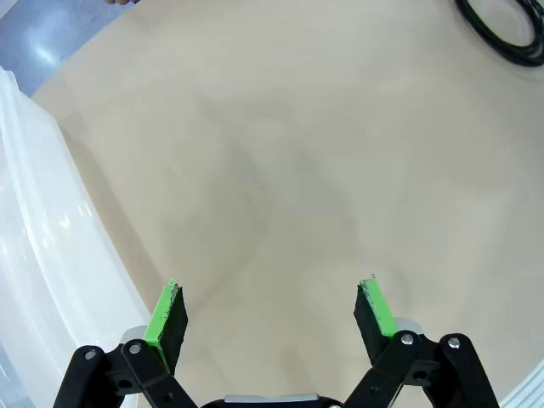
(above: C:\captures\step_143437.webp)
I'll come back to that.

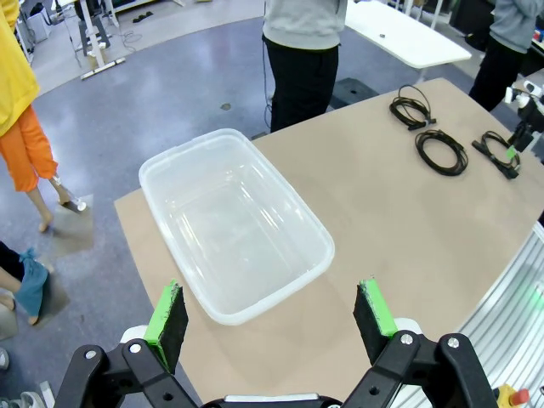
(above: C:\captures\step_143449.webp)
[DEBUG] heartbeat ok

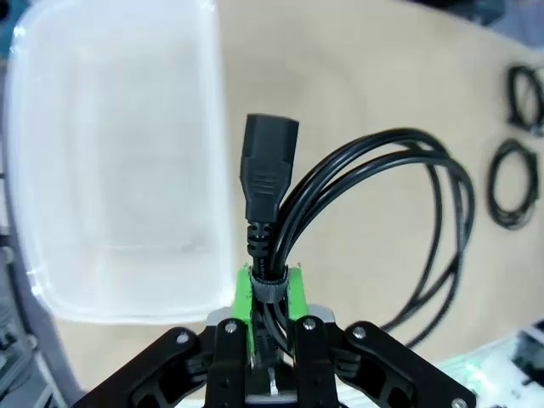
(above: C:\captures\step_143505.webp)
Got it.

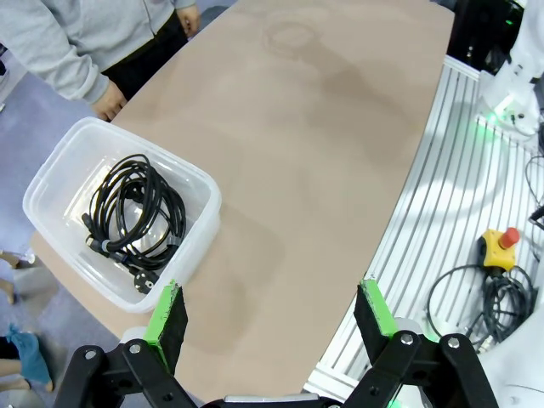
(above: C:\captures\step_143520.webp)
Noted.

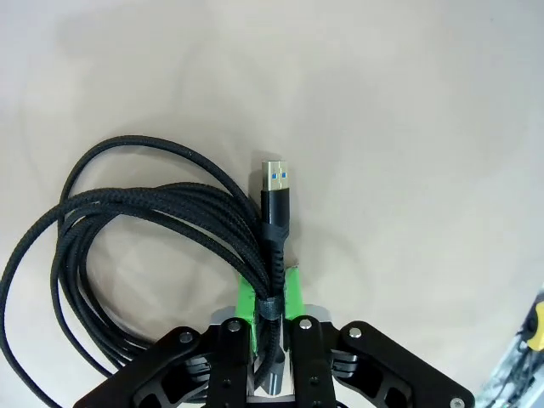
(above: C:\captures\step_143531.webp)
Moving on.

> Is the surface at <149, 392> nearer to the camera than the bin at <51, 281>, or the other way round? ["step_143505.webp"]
The surface at <149, 392>.
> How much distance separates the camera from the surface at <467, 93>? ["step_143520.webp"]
29.9 inches.
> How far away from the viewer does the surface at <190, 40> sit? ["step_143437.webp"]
10.8 inches.
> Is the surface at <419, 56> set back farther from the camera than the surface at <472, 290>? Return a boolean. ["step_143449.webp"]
True
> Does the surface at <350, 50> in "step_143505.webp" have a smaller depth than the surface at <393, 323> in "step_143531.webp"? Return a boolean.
False
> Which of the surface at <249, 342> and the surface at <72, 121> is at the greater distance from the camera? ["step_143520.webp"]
The surface at <72, 121>.
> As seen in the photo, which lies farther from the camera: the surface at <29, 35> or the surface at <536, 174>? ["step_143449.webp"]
The surface at <29, 35>.
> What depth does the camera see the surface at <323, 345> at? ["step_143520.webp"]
16.3 inches.
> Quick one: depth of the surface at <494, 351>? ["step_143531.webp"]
7.6 inches.
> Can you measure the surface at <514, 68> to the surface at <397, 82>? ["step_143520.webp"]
15.5 inches.
